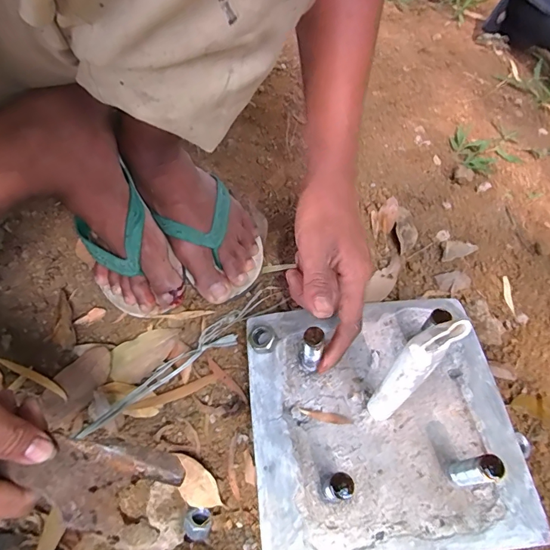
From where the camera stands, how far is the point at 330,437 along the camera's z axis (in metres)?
0.327

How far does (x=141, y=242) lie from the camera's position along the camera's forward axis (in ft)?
1.336

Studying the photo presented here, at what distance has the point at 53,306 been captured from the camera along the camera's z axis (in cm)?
45.5

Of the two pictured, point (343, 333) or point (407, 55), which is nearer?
point (343, 333)

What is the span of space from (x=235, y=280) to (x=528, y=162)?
1.562 ft

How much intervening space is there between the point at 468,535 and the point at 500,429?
0.270ft

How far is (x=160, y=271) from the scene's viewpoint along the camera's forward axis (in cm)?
41.6

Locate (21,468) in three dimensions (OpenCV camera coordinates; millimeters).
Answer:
(-160, 122, 257)

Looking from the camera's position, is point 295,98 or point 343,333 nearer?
point 343,333

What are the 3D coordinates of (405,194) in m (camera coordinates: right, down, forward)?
(0.169, -0.104, 0.526)

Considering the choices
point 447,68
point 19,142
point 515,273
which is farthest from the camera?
point 447,68

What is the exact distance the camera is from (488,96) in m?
0.653

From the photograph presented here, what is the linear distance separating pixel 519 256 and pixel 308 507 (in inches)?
15.55

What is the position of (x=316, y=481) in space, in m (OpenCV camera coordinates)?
(0.032, 0.158, 0.310)

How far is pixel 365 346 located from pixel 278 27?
0.844 feet

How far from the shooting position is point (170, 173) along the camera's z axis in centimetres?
44.1

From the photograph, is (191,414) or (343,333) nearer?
(343,333)

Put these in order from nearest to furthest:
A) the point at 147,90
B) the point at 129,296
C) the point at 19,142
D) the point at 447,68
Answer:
the point at 147,90 → the point at 19,142 → the point at 129,296 → the point at 447,68

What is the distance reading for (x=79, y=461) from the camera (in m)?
0.266

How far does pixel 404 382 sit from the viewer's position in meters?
0.241

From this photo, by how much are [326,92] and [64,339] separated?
36.2 centimetres

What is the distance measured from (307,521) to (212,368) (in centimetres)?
16.3

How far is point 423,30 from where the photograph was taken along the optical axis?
28.57 inches
